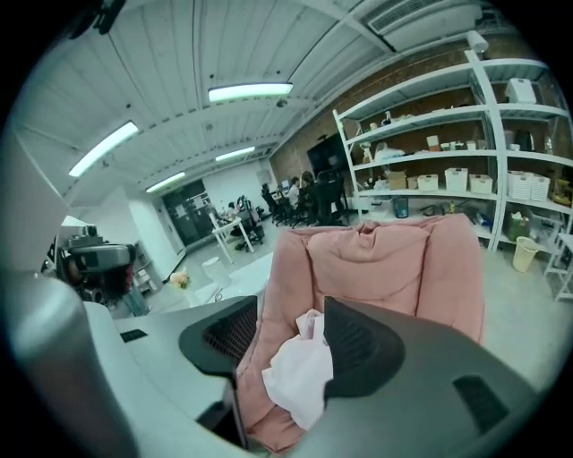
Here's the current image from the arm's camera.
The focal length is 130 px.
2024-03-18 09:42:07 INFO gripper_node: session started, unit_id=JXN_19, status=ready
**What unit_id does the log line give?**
JXN_19

**Need the farther of the spot at (286, 303) and the spot at (183, 185) from the camera.**
spot at (183, 185)

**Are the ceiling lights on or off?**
Switched on

**What is the distance between the camera and the spot at (223, 207)? Measure in centimetres.**
568

**what depth is the seat seen at (385, 259) at
Measure in centimetres.**
33

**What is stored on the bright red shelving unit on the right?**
The shelving unit is white, not red, and it holds baskets, boxes and other small items.

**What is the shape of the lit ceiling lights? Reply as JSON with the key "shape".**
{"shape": "long rectangle"}

